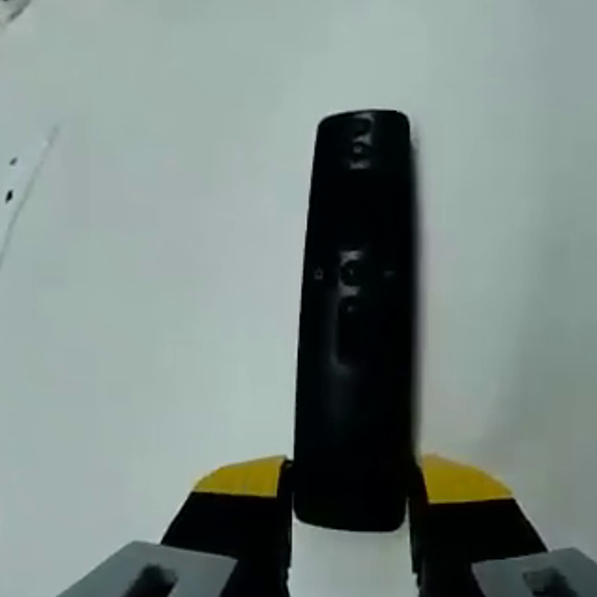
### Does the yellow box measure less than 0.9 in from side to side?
I'd need a view that shows the yellow box, and this one doesn't.

### Point to a black remote, then give the depth in inches.
(354, 317), 5 in

